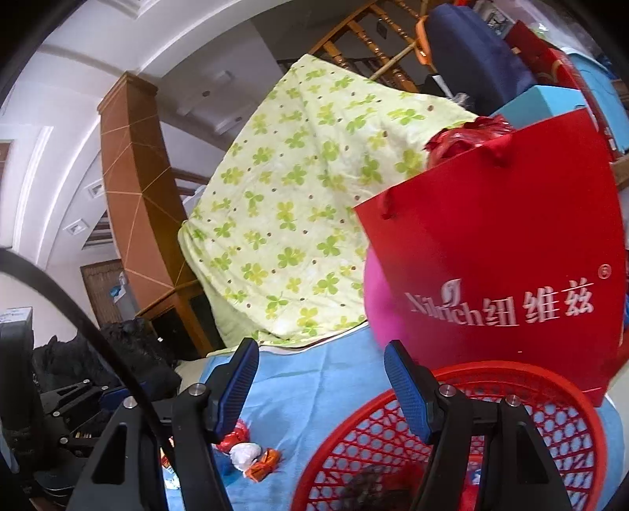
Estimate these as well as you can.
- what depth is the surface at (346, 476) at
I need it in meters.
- Approx. 0.169 meters
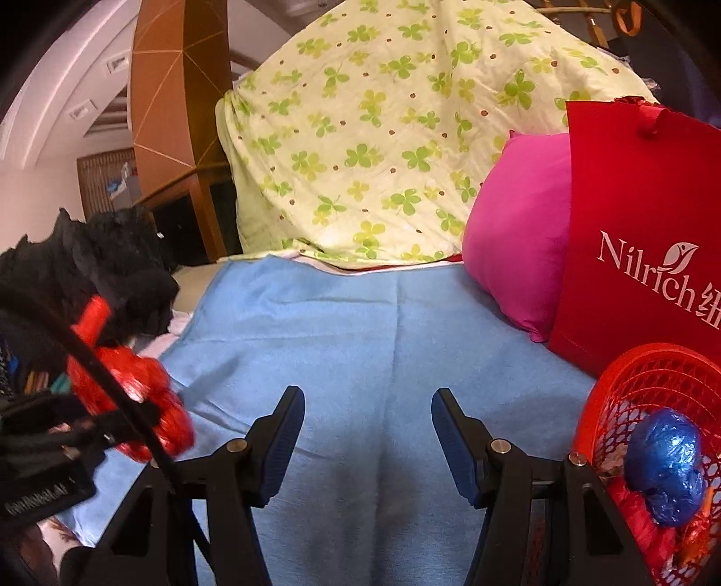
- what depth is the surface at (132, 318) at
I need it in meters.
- Approx. 0.531 meters
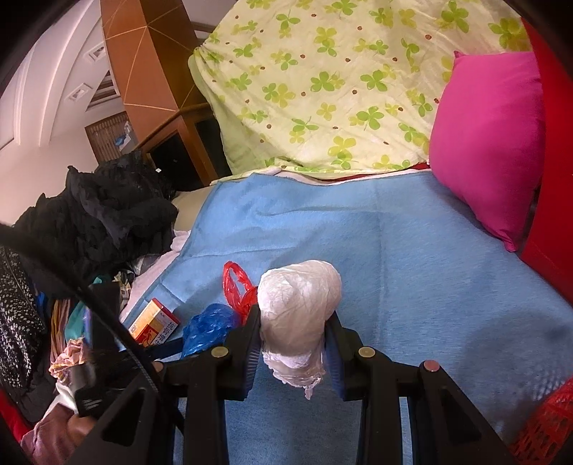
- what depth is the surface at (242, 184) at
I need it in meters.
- Approx. 0.617 meters
